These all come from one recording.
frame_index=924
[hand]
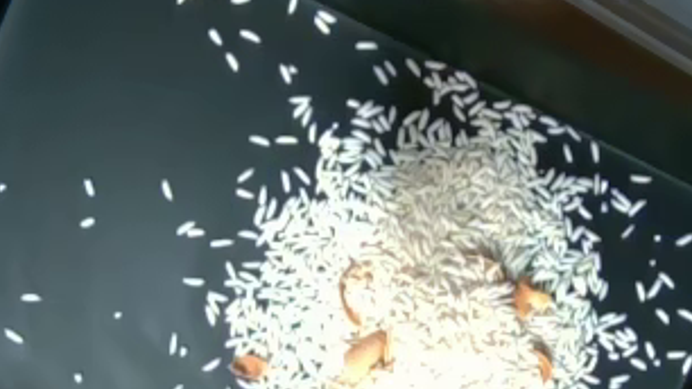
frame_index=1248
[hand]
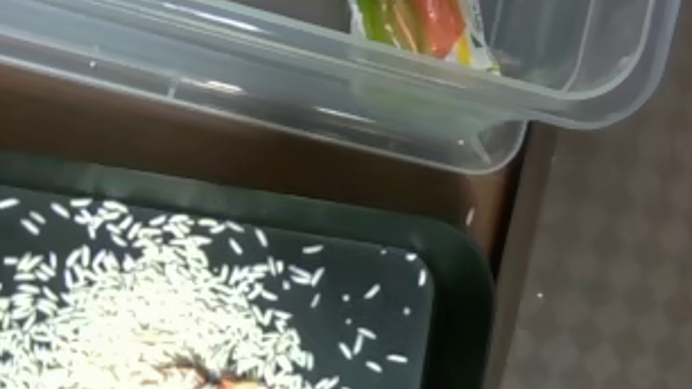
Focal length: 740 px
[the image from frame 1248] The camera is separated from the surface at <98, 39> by 24.1 cm.
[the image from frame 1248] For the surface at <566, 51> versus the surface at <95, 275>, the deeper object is the surface at <95, 275>.
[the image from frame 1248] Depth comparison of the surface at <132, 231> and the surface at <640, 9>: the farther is the surface at <132, 231>.
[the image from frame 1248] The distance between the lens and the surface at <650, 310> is 26.9 cm.
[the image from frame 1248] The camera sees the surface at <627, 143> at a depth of 27.3 cm.
